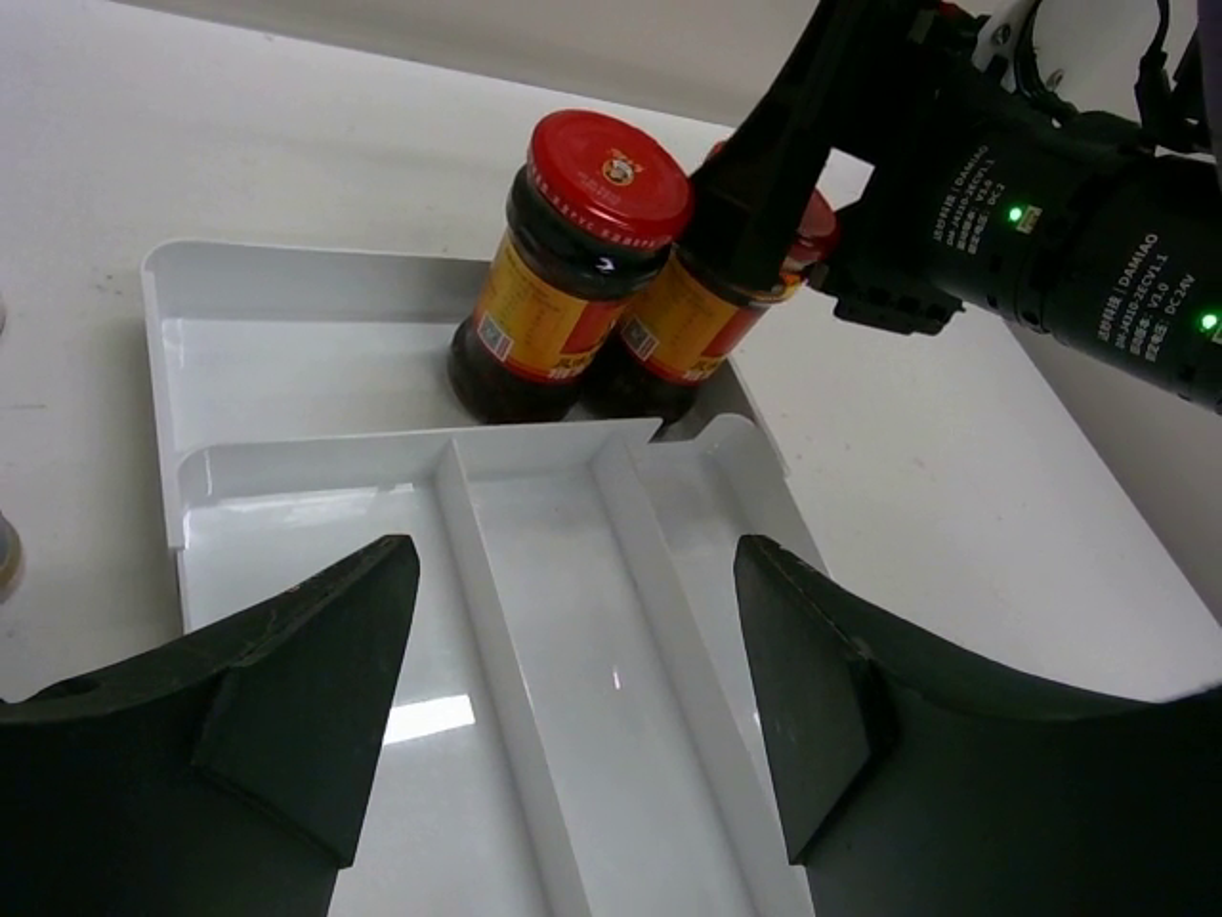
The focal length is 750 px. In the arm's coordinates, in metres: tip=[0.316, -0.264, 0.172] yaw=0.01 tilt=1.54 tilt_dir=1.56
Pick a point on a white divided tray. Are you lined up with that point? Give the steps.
White divided tray: pixel (575, 768)
Going straight down, the gripper lands at: (397, 760)
Gap right in the image: about 0.068 m
Gap up in the image: about 0.004 m
Image right, in the arm's axes = (cos(yaw), sin(yaw)) = (cos(0.01), sin(0.01)) = (1.000, 0.010)
Image up, in the arm's axes = (-sin(yaw), cos(yaw)) = (-0.010, 1.000)
Move = gap right * image right + gap up * image up = 0.068 * (1.000, 0.010) + 0.004 * (-0.010, 1.000) = (0.068, 0.005) m
New position = tip + move = (0.316, -0.264) + (0.068, 0.005) = (0.384, -0.259) m
Length of the move = sqrt(0.068^2 + 0.005^2) = 0.068 m
Lined up (within 0.02 m)? 0.068 >= 0.02, so no
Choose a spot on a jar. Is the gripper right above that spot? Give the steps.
Jar: pixel (600, 199)
Going straight down, the gripper lands at: (397, 760)
Gap right in the image: about 0.015 m
Gap up in the image: about 0.154 m
Image right, in the arm's axes = (cos(yaw), sin(yaw)) = (cos(0.01), sin(0.01)) = (1.000, 0.010)
Image up, in the arm's axes = (-sin(yaw), cos(yaw)) = (-0.010, 1.000)
Move = gap right * image right + gap up * image up = 0.015 * (1.000, 0.010) + 0.154 * (-0.010, 1.000) = (0.013, 0.154) m
New position = tip + move = (0.316, -0.264) + (0.013, 0.154) = (0.329, -0.110) m
Length of the move = sqrt(0.013^2 + 0.154^2) = 0.155 m
Lined up (within 0.02 m)? 0.155 >= 0.02, so no
